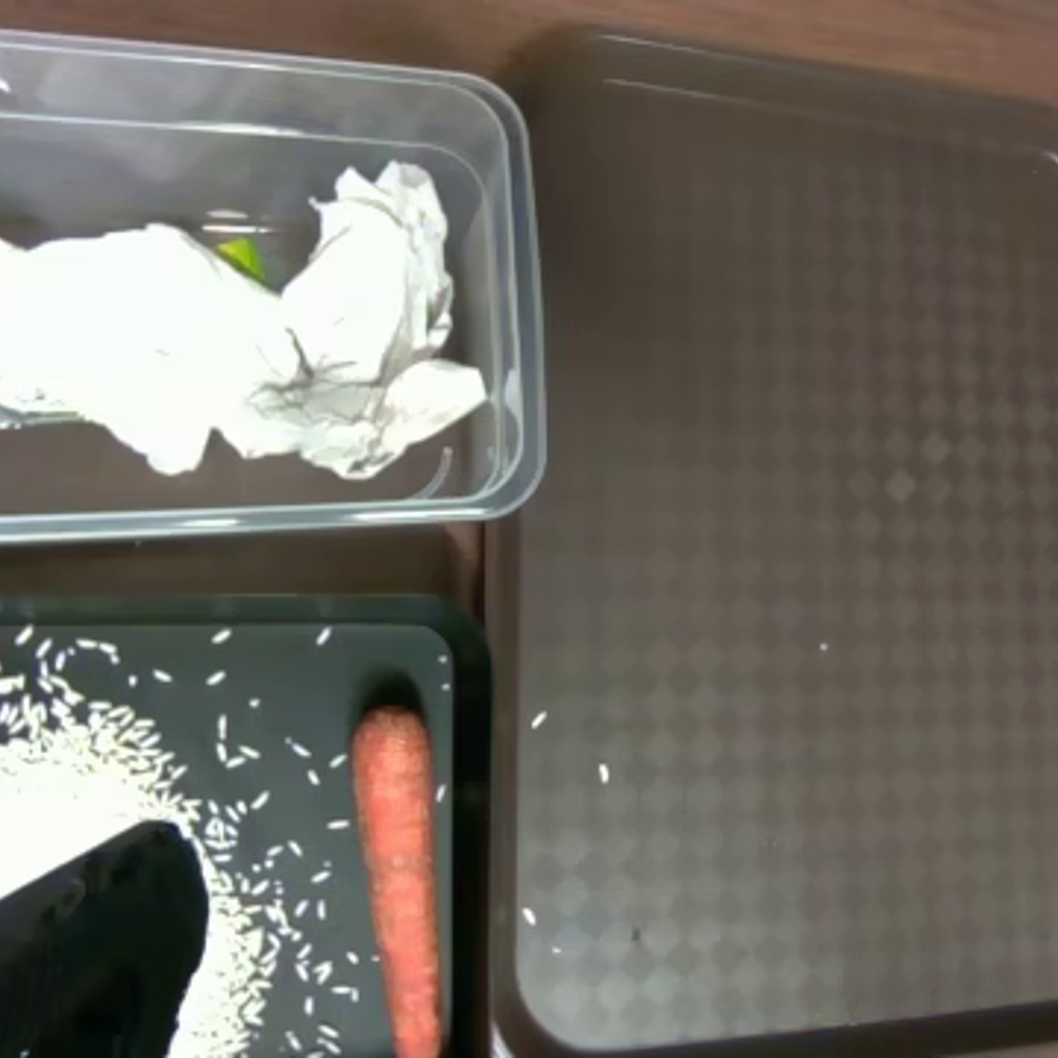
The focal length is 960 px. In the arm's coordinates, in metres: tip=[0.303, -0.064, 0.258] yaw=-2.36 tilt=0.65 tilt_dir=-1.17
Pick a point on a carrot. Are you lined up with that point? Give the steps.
Carrot: pixel (395, 739)
Spot straight below the gripper: (424, 719)
Error right in the image: about -0.011 m
Error up in the image: about -0.006 m
Image right, in the arm's axes = (cos(yaw), sin(yaw)) = (cos(-2.36), sin(-2.36)) = (-0.710, -0.704)
Image up, in the arm's axes = (-sin(yaw), cos(yaw)) = (0.704, -0.710)
Move = error right * image right + error up * image up = -0.011 * (-0.710, -0.704) + (-0.006) * (0.704, -0.710) = (0.004, 0.012) m
Target = tip + move = (0.303, -0.064) + (0.004, 0.012) = (0.307, -0.052) m
Distance to move = sqrt(0.004^2 + 0.012^2) = 0.013 m
Lined up (within 0.02 m)? 0.013 < 0.02, so yes
